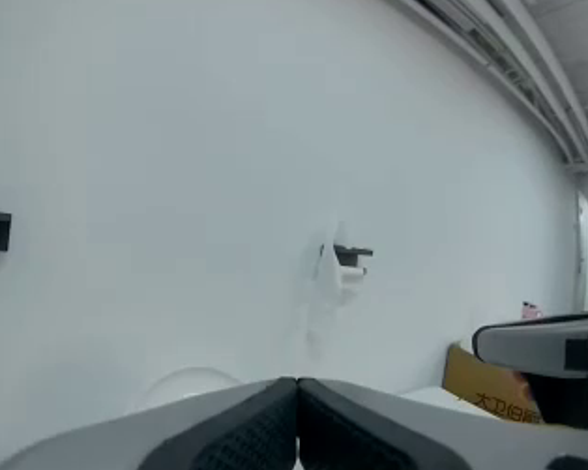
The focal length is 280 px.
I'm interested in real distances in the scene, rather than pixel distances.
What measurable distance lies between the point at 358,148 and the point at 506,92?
1.938 m

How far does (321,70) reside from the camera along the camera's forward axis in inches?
40.91

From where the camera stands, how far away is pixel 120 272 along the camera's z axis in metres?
0.715

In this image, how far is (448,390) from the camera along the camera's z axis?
4.310ft

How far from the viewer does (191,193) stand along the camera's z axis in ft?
2.667

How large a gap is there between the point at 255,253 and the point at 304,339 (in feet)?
1.194

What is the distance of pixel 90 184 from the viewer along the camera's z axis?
680mm

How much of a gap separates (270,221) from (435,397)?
105.1 centimetres

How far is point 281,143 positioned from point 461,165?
114.3cm

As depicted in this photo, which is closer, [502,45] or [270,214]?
[270,214]

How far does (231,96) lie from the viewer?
871mm

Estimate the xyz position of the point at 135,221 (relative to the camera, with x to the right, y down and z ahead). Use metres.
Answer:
(-0.447, -0.038, 0.738)

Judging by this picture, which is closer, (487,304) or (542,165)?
(487,304)

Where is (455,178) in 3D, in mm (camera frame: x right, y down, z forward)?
(905, -318, 1440)

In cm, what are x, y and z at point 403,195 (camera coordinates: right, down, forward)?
(49.7, -18.0, 122.9)

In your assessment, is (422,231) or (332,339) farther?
(422,231)

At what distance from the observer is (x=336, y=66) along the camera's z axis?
1.075 meters

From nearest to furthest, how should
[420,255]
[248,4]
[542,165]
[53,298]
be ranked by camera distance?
[53,298] < [248,4] < [420,255] < [542,165]

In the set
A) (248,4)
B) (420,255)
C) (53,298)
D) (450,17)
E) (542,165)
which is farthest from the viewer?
(542,165)

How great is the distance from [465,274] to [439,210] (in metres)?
0.439

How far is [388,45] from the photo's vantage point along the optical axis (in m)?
1.237

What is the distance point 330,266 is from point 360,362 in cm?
47.5

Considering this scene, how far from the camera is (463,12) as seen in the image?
134.7 centimetres
